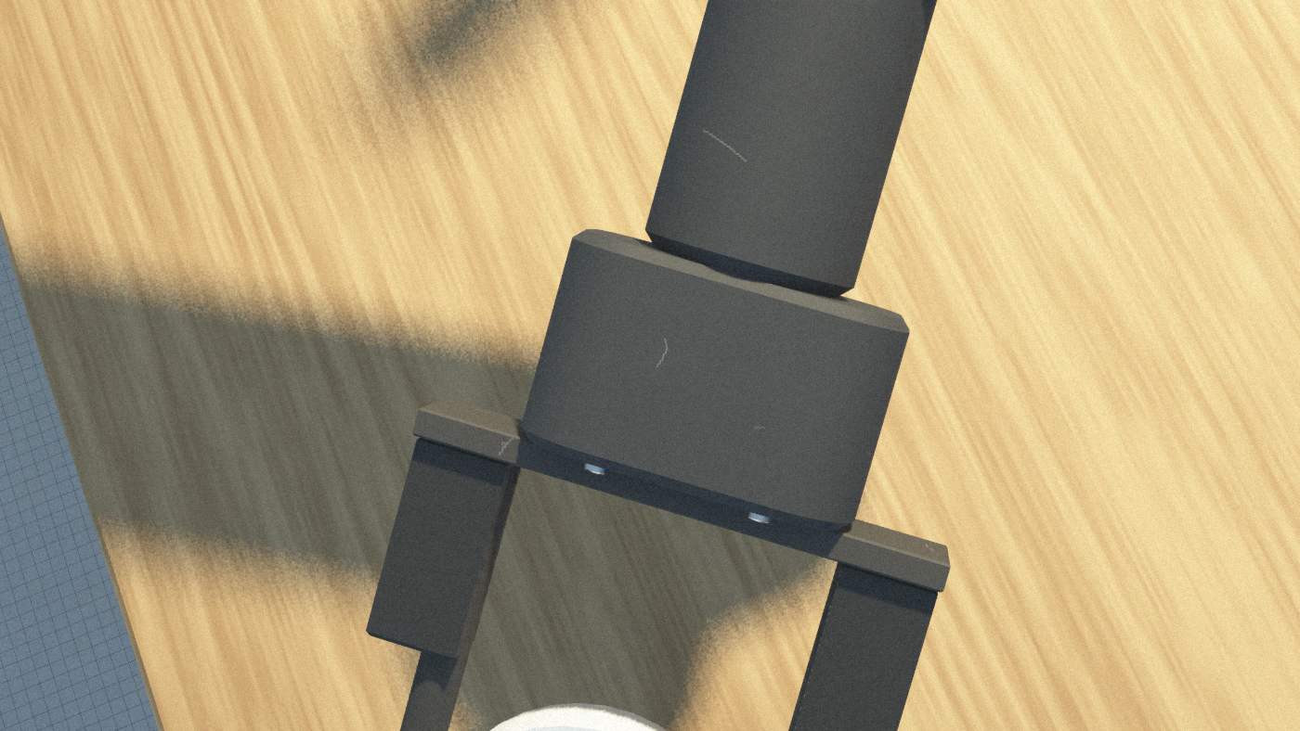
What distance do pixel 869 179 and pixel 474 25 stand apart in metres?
0.229

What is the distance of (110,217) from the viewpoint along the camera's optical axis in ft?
1.805

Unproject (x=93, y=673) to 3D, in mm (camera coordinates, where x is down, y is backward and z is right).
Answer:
(236, -1427, -425)

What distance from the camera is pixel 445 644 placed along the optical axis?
387 mm

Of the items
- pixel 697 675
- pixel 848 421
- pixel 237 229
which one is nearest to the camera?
pixel 848 421

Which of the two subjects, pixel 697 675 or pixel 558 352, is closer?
pixel 558 352

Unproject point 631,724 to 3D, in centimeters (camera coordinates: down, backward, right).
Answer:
(7.6, -39.4, -0.4)

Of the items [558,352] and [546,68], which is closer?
[558,352]

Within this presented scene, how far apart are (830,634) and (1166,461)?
0.563 feet

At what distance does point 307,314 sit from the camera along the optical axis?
53.7cm

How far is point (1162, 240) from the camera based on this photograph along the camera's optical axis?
1.741ft

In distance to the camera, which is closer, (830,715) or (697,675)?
(830,715)

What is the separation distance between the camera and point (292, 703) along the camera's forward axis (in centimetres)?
50.1

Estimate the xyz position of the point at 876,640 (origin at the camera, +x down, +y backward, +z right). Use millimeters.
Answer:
(55, -376, 45)

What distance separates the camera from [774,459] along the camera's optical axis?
0.363m

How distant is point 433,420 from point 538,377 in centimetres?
2.4

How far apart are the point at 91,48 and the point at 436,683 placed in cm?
27.2

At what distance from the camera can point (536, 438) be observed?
373 millimetres

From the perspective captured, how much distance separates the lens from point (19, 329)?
1.523 m

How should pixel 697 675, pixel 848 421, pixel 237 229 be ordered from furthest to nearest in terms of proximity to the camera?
pixel 237 229, pixel 697 675, pixel 848 421

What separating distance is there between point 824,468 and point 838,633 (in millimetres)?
37

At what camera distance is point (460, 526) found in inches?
15.17
